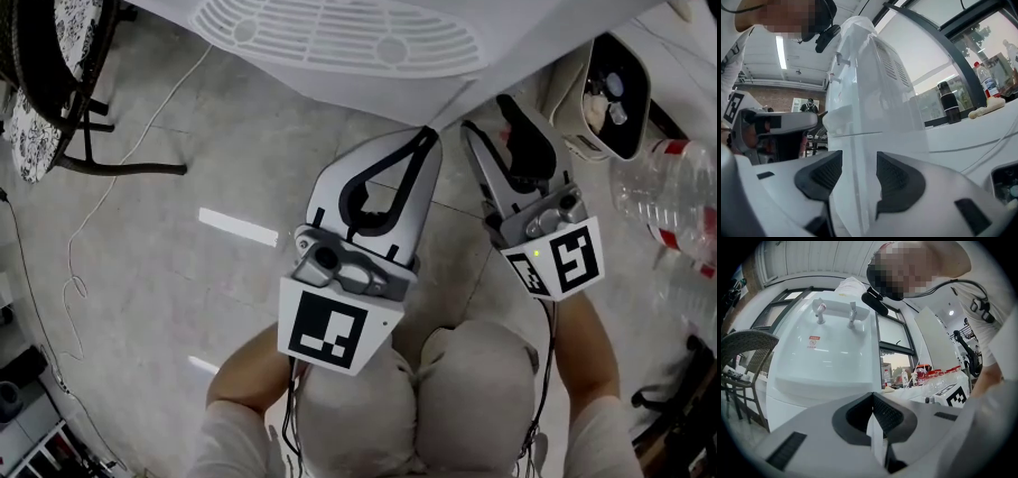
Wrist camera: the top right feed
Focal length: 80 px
Seen from the camera, which is farther off, the point at (801, 76) or the point at (883, 147)?
Answer: The point at (801, 76)
Next, the distance between the point at (863, 99) and the point at (841, 51). Report lengths in centimeters.
Answer: 30.1cm
What distance is there between the point at (817, 69) and the point at (888, 101), in centimeters?
Answer: 330.6cm
What's the camera depth reading for the point at (888, 101), in centimeters?
Answer: 18.3cm
How far from the camera would you say the point at (863, 99) is, in centimeters?
Answer: 13.8cm
How far does the camera sit from the point at (841, 51), in centimeters?
Answer: 26.8cm
What is the true 3D distance from the point at (801, 76) to the point at (906, 108), in centimeters?
Answer: 381.2cm
